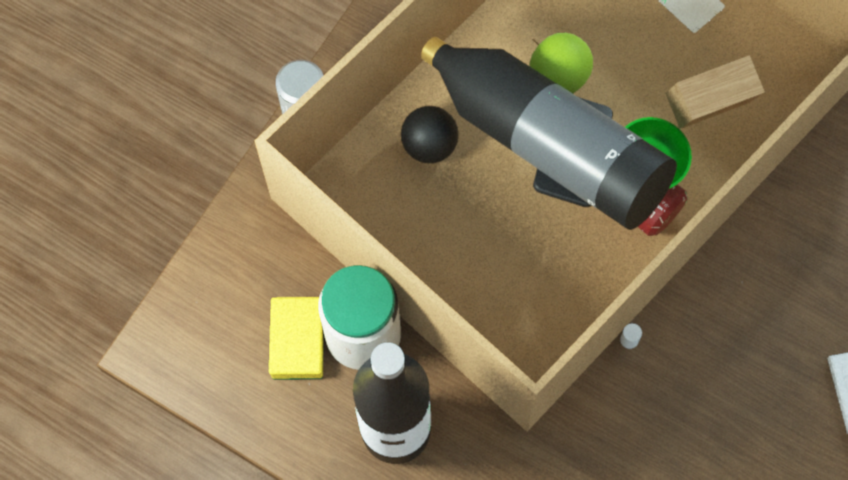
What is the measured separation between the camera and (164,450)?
240.6cm

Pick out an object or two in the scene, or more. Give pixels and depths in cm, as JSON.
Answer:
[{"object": "cap", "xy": [631, 336], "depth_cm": 170.5}, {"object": "block", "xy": [714, 92], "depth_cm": 166.2}]

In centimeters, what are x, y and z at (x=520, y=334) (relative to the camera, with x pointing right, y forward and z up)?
(10.8, 173.5, -10.6)

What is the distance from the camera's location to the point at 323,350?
68.25 inches

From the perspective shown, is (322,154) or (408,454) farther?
(322,154)

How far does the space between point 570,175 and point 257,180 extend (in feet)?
1.28

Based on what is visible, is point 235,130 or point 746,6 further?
point 235,130

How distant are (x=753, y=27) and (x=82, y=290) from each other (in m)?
1.19

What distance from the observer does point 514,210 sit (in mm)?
1784

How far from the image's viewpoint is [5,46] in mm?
2640

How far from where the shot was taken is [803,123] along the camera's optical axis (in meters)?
1.71

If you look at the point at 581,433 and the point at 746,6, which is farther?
the point at 746,6

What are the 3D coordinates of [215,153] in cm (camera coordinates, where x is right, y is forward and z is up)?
(-34.6, 257.1, 14.4)

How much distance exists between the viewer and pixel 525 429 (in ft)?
5.57

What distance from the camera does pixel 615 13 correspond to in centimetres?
186.7

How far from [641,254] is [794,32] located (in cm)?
34.2

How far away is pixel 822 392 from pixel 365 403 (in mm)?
539

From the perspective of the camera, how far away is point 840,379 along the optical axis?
1.70 m
